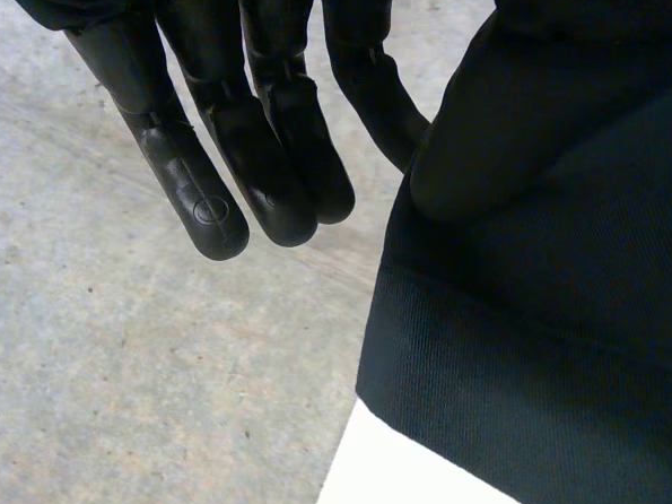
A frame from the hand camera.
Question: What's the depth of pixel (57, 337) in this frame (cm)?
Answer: 46 cm

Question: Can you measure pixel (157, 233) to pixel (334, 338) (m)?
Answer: 0.23 m

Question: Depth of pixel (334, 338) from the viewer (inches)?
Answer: 20 in

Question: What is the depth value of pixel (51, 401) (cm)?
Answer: 45 cm

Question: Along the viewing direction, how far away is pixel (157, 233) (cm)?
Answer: 50 cm

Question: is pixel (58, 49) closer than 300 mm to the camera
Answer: No

